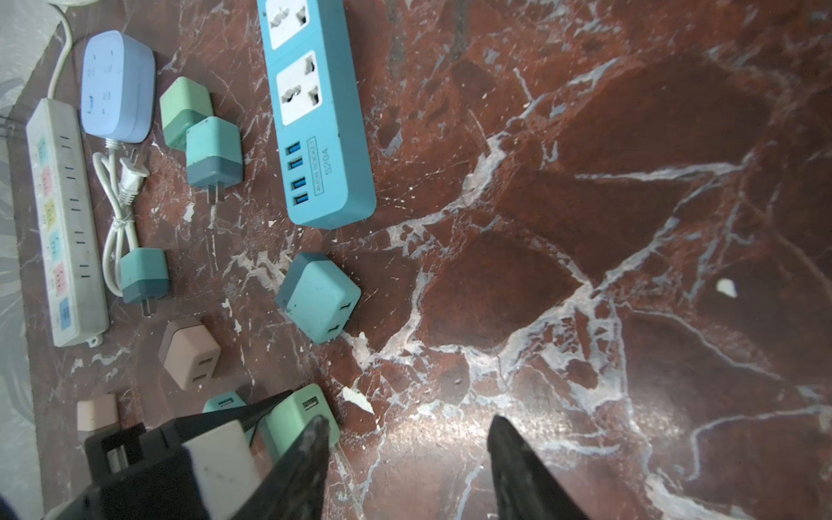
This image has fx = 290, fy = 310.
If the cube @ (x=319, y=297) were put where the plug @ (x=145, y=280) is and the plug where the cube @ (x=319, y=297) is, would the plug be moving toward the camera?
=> Yes
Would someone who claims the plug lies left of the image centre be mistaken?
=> No
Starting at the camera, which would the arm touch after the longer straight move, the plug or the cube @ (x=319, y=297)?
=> The plug
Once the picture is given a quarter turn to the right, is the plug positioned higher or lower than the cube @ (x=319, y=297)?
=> Higher
